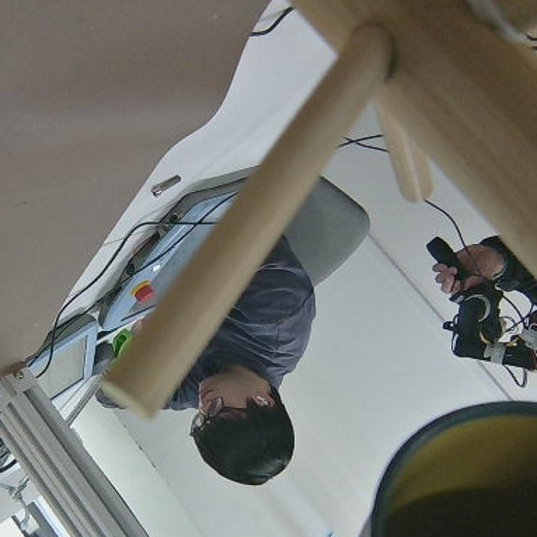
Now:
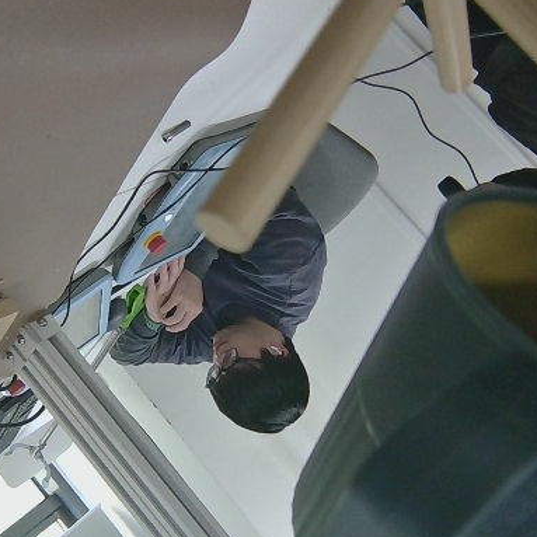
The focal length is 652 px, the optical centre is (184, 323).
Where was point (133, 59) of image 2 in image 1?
[114, 131]
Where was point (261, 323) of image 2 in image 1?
[248, 372]
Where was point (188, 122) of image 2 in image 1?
[178, 177]
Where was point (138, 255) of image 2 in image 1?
[125, 303]
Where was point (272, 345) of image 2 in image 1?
[258, 395]
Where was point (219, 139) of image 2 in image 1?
[209, 194]
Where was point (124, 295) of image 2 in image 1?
[110, 339]
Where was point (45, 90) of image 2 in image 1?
[22, 160]
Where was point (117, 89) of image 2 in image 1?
[97, 158]
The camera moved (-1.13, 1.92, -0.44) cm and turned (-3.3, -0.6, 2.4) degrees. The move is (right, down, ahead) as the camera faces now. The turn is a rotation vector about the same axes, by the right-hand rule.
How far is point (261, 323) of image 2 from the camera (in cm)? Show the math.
Match in image 1: (248, 372)
Lens distortion: small
Corrected for the turn = (248, 372) rotated by (3.3, 0.6, -2.4) degrees = (256, 332)
Shift in y = 332 - 323 = 9 px, too small to triangulate
Estimated depth ≈ 147.6 cm
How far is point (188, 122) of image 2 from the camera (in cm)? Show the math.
Match in image 1: (178, 177)
Lens distortion: small
Corrected for the turn = (178, 177) rotated by (3.3, 0.6, -2.4) degrees = (178, 137)
Shift in y = 137 - 122 = 15 px
Pixels from centre = 137 - 323 = -186 px
Depth = (focal length × move down - pixels from centre × move ahead) / shift = (652 × 1.92 - (-186) × (-0.44)) / 15 = (1251.84 - 81.84) / 15 = 1170 / 15 = 78.0 cm
